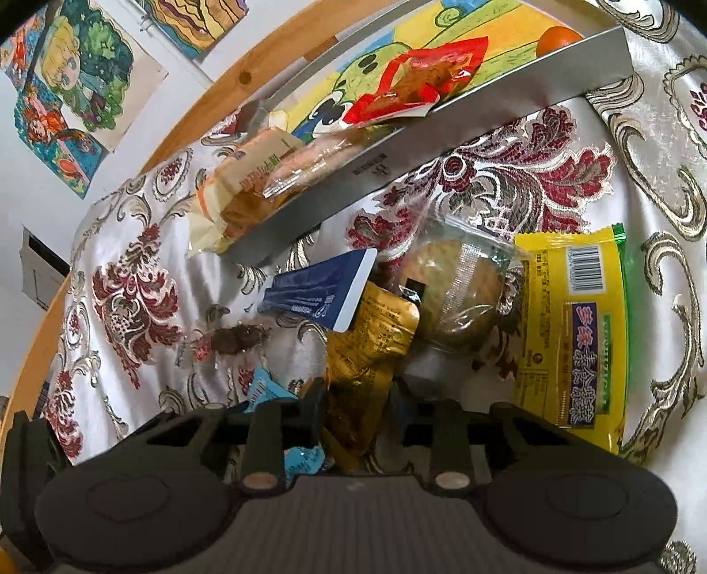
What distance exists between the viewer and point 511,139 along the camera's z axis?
0.485 feet

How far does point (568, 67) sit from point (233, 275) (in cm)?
31.8

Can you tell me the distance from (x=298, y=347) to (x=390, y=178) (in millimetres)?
122

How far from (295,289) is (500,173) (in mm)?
144

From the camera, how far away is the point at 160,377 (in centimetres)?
26.1

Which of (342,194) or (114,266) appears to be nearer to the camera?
(342,194)

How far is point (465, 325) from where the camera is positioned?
14.4 centimetres

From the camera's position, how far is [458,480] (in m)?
0.055

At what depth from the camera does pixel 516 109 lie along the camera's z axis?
5.61 inches

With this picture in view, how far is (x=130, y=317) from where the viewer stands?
0.288m

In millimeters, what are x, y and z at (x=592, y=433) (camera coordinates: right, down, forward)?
(91, 49, 96)

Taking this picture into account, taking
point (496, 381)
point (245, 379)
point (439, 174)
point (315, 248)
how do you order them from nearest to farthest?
point (496, 381) < point (439, 174) < point (245, 379) < point (315, 248)

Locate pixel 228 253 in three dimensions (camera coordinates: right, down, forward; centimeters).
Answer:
(-11.2, -4.7, 26.7)

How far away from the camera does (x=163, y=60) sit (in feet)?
1.178

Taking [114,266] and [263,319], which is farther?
[114,266]

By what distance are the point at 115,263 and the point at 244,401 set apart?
0.259 metres

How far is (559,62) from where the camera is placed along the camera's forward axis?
0.359ft

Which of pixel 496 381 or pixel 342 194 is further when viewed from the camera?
pixel 342 194

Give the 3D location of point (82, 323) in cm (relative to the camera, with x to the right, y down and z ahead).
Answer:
(-36.6, 2.2, 32.3)

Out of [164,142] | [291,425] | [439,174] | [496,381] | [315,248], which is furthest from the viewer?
[164,142]

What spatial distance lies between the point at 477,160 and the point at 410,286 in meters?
0.082

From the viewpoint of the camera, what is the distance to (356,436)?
129 mm

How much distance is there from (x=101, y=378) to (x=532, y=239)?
0.451m
